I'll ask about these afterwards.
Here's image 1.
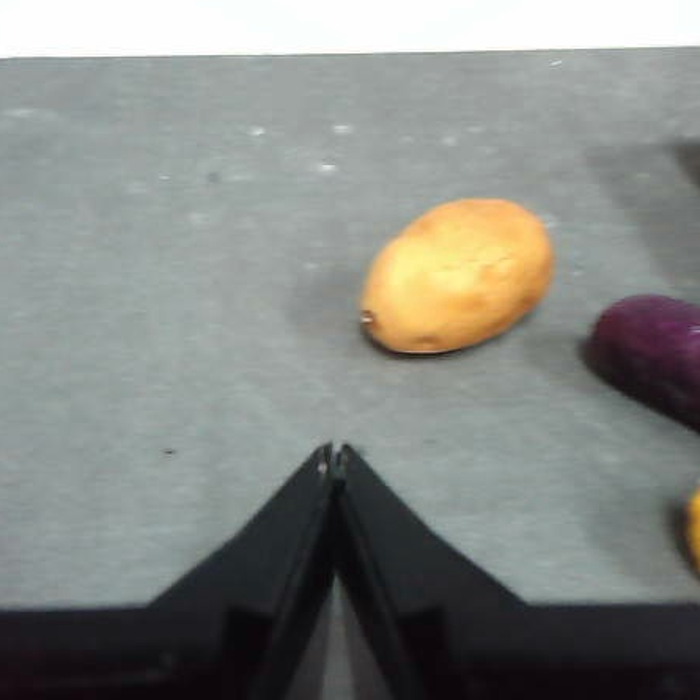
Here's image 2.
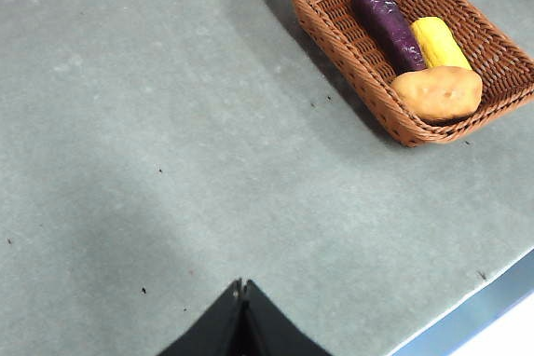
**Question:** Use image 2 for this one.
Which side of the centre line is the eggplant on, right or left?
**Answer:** right

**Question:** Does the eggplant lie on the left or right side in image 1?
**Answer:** right

